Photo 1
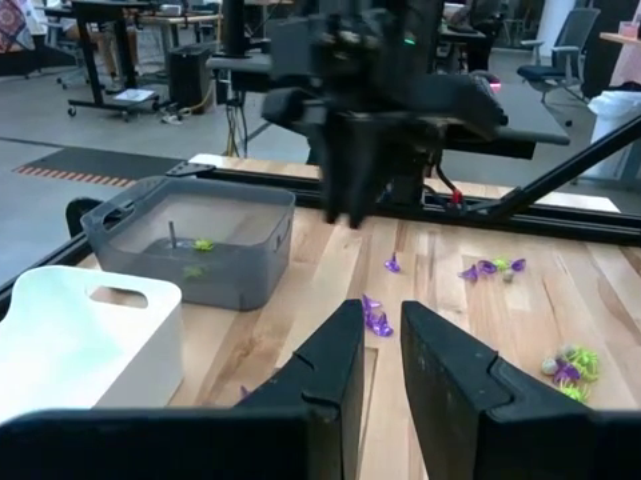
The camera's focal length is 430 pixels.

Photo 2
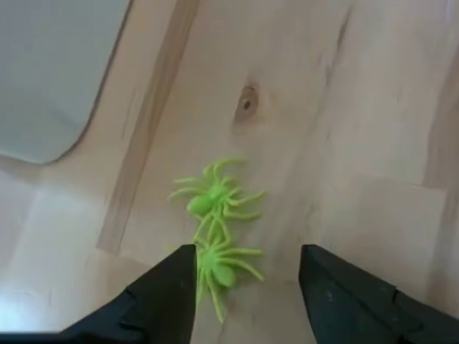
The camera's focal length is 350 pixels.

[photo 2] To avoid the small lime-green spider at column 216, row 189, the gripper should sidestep right.
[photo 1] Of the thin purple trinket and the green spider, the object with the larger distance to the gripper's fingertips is the thin purple trinket.
